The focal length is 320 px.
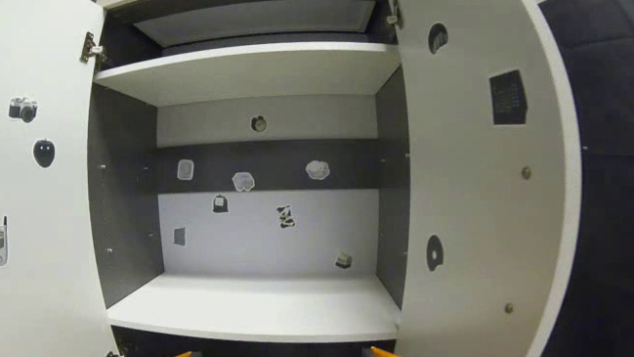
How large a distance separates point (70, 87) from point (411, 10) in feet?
1.558

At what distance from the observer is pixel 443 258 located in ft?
0.903

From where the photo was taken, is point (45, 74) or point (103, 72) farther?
point (103, 72)

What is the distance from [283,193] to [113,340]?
1.507 ft

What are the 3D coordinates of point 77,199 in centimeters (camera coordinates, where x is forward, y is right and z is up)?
(36.1, -34.8, -2.3)

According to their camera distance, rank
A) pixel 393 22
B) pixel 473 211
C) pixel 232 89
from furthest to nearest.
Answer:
1. pixel 232 89
2. pixel 393 22
3. pixel 473 211

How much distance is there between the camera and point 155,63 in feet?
1.301

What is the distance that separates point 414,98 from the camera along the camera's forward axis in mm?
348

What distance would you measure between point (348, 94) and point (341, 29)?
189mm

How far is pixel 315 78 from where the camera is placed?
52.3 cm

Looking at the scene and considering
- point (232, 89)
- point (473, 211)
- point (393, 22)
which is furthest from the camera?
point (232, 89)

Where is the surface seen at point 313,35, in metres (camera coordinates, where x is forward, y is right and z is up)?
(0.655, 0.001, 0.375)

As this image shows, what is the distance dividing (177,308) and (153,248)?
0.692 feet

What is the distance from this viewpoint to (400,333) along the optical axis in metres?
0.363

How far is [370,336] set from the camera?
1.246 ft

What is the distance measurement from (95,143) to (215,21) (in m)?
0.368

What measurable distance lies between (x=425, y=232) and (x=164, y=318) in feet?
1.295

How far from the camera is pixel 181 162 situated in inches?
24.54

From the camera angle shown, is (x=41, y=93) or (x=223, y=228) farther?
(x=223, y=228)

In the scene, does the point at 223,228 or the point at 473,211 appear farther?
the point at 223,228

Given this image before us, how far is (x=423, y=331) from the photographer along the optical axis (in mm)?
295

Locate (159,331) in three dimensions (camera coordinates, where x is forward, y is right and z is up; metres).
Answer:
(0.363, -0.227, -0.249)

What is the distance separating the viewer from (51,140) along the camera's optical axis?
12.14 inches
